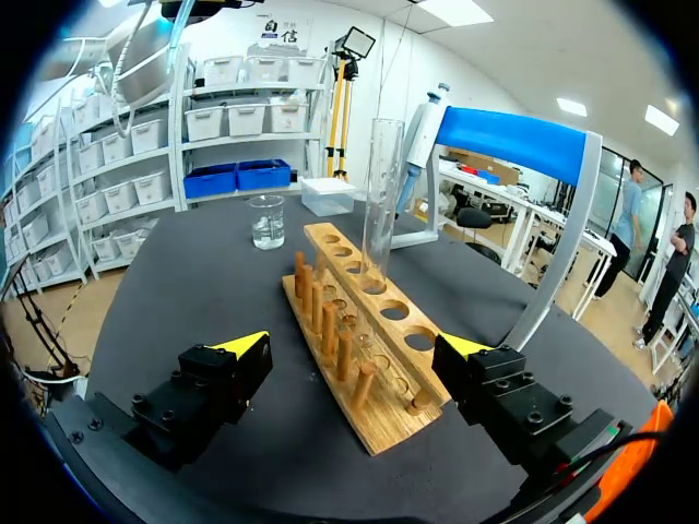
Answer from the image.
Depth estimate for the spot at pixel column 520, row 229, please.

The camera sees the spot at pixel column 520, row 229 at a depth of 148.2 centimeters.

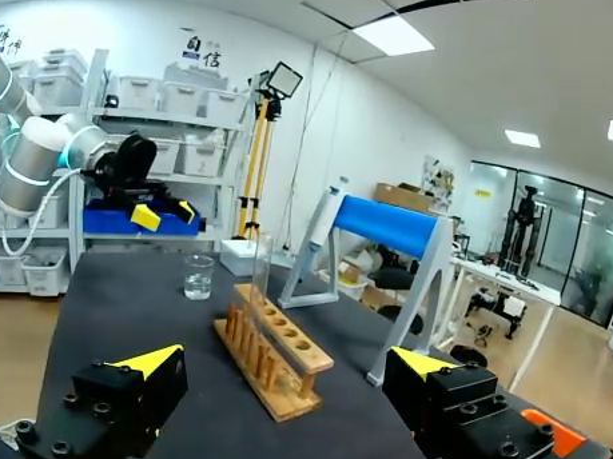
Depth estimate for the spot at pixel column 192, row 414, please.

The camera sees the spot at pixel column 192, row 414 at a depth of 26.6 centimeters.

